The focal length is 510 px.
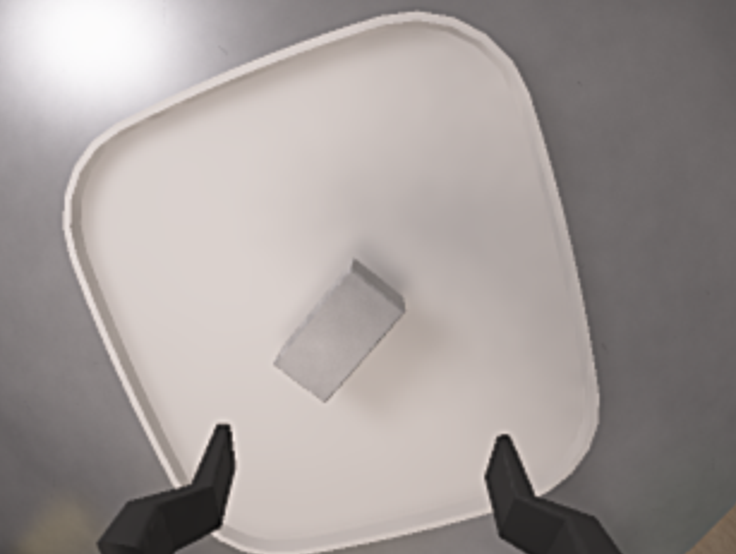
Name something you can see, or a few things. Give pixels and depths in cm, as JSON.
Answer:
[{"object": "block", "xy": [341, 332], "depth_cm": 26.1}, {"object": "tray", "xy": [274, 226], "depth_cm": 28.3}]

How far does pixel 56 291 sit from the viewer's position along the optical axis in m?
0.30

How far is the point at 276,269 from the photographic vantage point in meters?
0.29

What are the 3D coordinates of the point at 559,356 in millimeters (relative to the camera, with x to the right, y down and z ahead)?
(116, 46, 293)

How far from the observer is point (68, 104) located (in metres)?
0.27

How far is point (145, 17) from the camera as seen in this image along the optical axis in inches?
10.30

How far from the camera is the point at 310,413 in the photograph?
1.003 feet

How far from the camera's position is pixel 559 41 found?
0.26 meters

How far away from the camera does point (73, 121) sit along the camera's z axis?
0.28m

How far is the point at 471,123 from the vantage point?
0.27m
